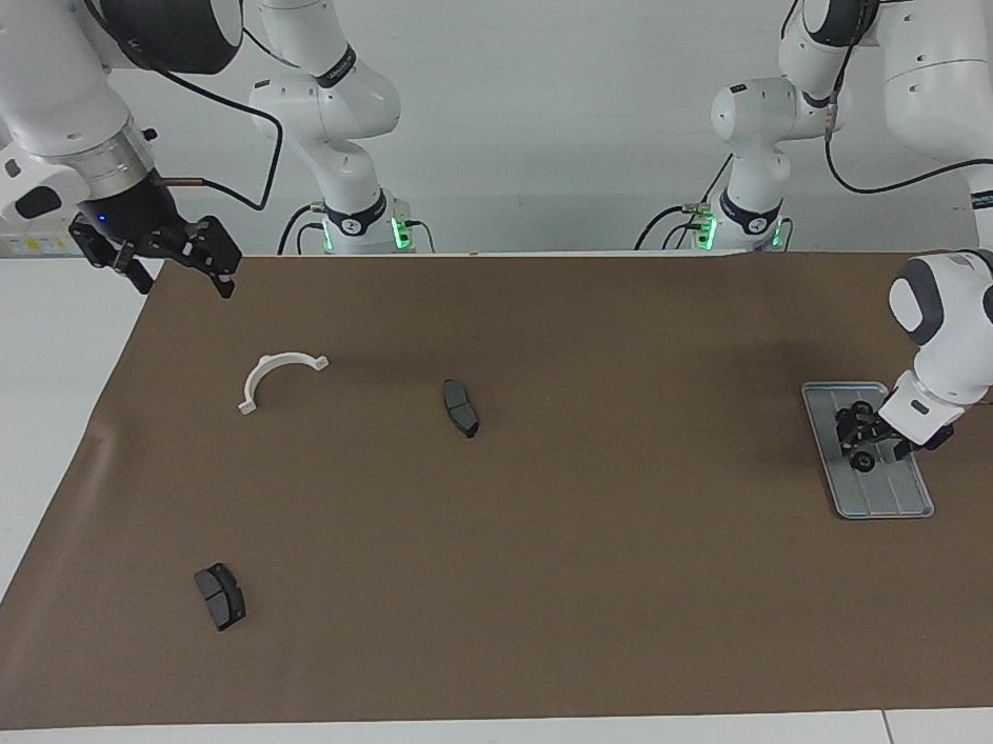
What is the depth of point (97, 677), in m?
0.795
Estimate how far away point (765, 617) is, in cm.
85.3
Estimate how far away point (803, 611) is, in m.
0.858
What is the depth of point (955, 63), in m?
0.720
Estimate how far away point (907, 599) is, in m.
0.872
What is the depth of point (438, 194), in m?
1.897
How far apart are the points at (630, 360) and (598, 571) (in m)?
0.373
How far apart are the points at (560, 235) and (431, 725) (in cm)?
154.3
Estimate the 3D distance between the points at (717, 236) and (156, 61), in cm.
107.4
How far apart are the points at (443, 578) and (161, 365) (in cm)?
61.5
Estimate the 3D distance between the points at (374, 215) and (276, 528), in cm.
66.4
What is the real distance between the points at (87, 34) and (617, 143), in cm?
141.6
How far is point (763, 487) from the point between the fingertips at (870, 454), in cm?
17.3
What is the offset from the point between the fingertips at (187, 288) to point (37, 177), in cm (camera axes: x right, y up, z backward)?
-0.7, 6.3, 19.9
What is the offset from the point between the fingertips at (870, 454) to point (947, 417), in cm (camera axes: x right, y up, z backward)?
-0.3, 6.8, 19.9
